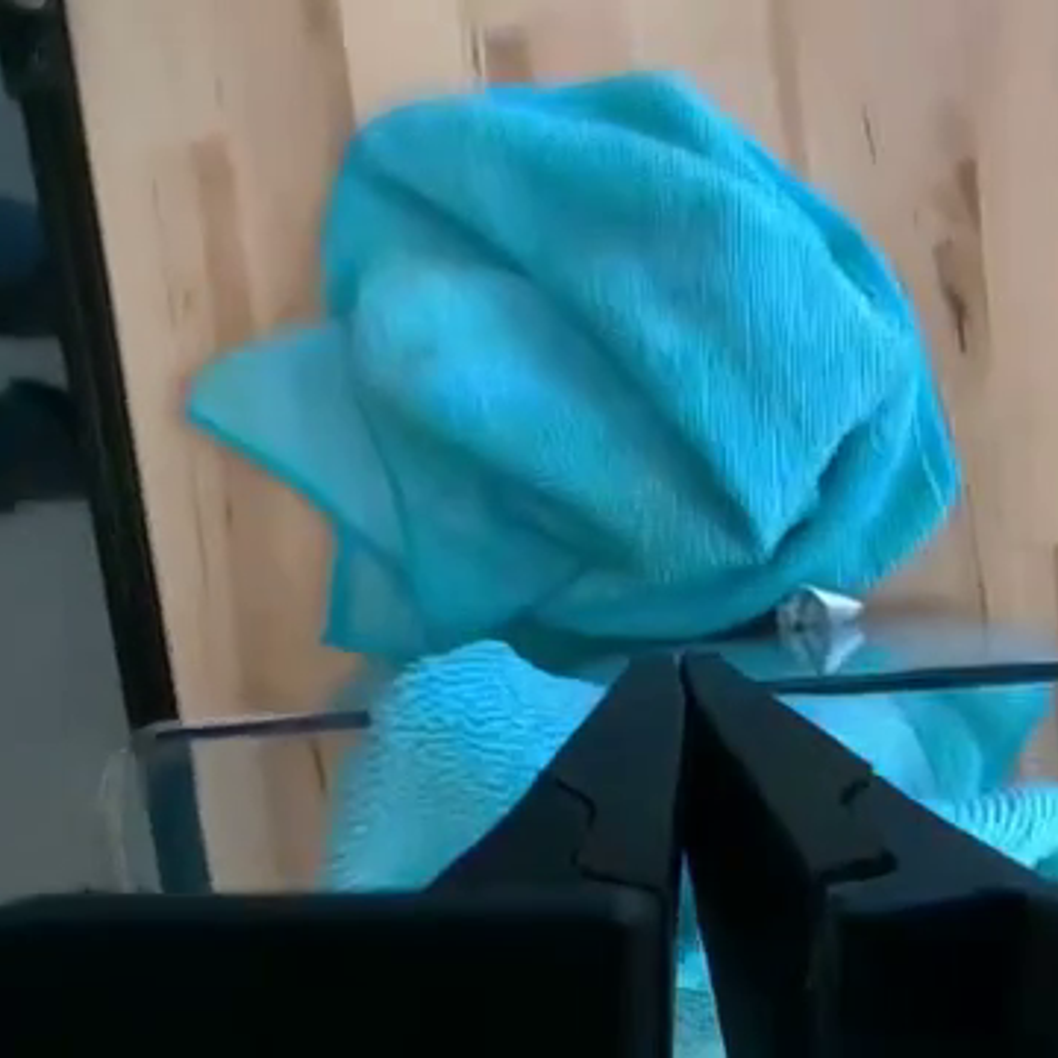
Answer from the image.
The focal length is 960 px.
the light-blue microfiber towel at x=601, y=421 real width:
203 mm
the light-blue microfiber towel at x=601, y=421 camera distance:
241 mm
